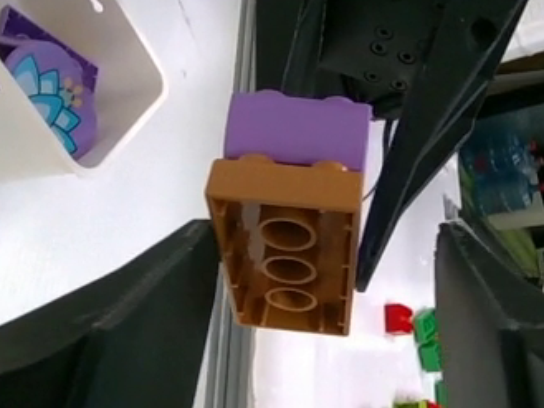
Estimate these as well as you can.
Kindly provide the distance between the orange brick located at <288, 243> and the white tray located at <20, 136>. 8.2in
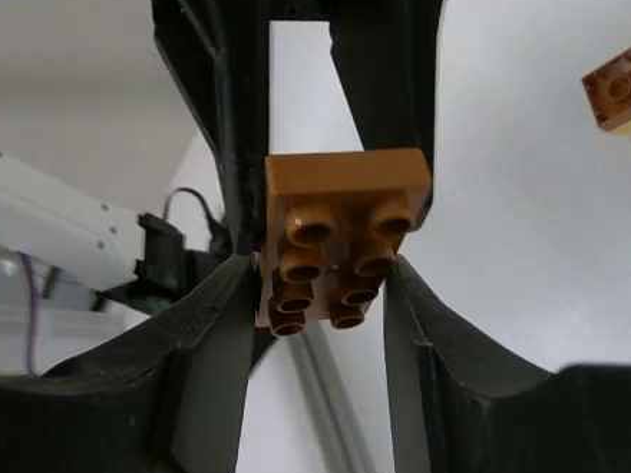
Kindly provide the distance between the point at <601, 175> and the point at <423, 453>. 11.0in
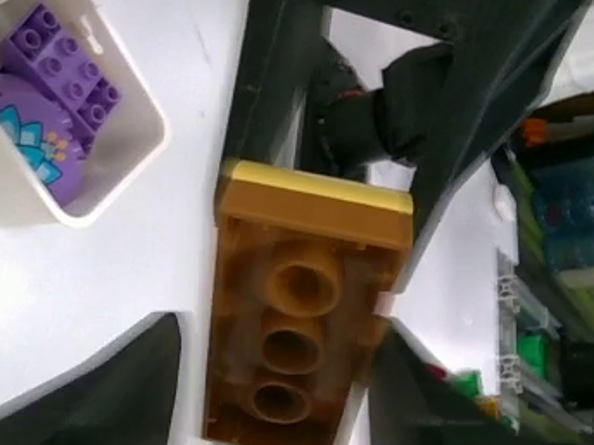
Kindly provide the distance between the orange brick located at <289, 337> and the point at <247, 426>. 1.1in
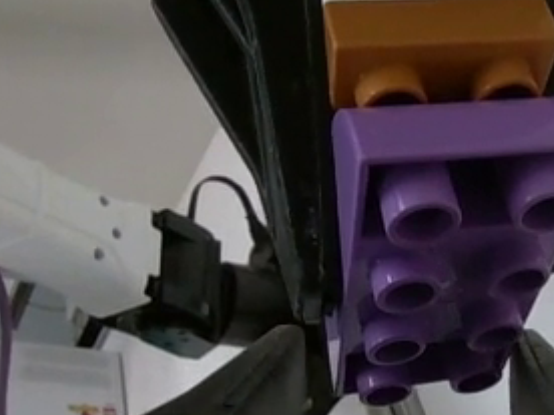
Kindly provide the distance between the point at <456, 293> and the point at <492, 363>. 0.8in
